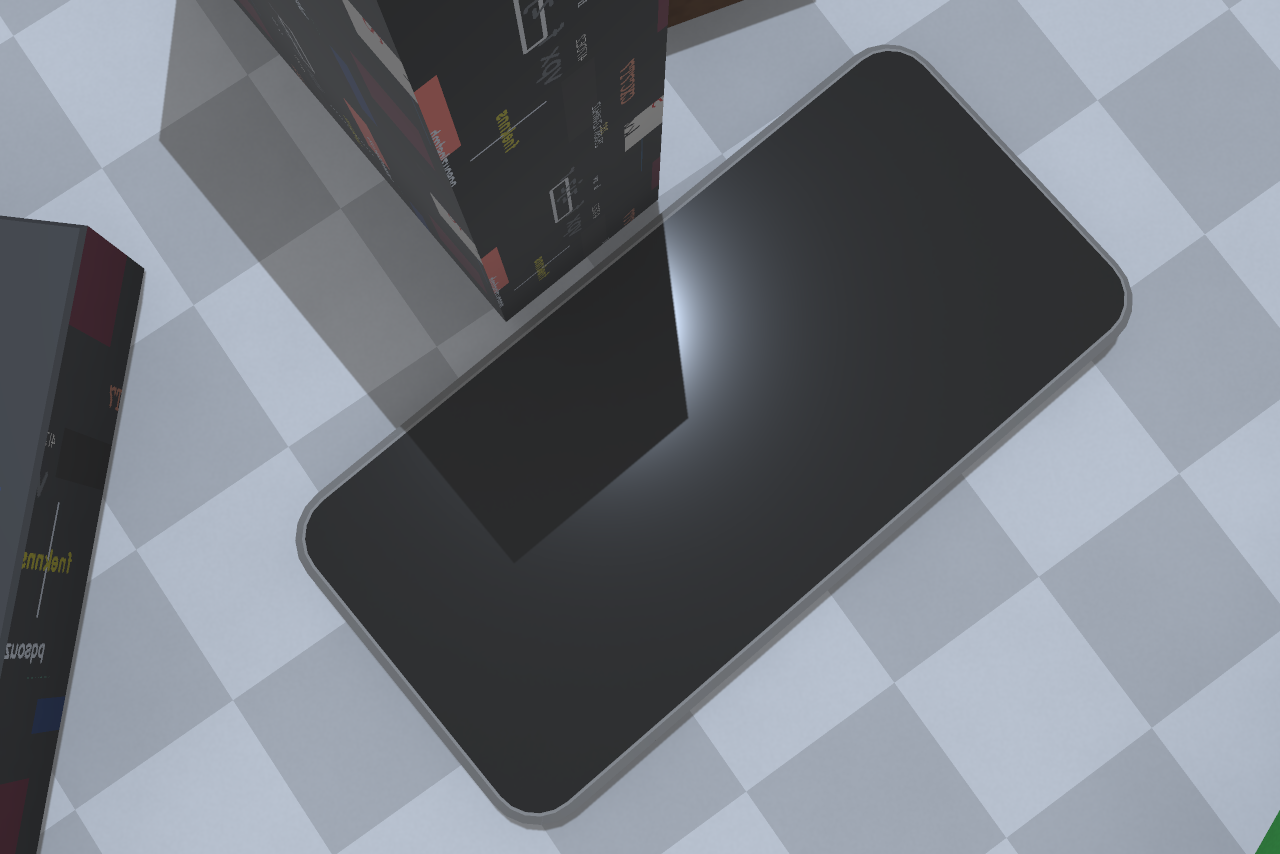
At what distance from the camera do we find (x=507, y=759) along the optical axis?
21.4cm

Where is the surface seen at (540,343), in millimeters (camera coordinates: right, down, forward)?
(-17, -14, 225)

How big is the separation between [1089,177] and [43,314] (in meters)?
0.181

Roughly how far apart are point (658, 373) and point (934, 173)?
0.060 metres

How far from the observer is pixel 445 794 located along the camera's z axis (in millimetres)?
221

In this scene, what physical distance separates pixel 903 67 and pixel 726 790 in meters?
0.130

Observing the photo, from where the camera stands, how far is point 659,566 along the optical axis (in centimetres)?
21.9

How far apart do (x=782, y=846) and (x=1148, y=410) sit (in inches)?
3.91

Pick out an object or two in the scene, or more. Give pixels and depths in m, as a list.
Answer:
- phone [710,430]: 0.222 m

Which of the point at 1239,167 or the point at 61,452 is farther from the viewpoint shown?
the point at 1239,167

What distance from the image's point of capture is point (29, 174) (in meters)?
0.238

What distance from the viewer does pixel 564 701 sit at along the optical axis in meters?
0.215

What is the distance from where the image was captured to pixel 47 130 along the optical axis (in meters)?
0.239

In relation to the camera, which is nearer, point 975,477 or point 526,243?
point 526,243

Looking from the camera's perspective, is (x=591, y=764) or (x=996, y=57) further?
(x=996, y=57)

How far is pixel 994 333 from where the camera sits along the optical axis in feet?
0.739

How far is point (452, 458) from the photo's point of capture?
22.1 cm

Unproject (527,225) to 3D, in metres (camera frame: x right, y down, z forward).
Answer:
(-0.017, -0.030, 0.197)
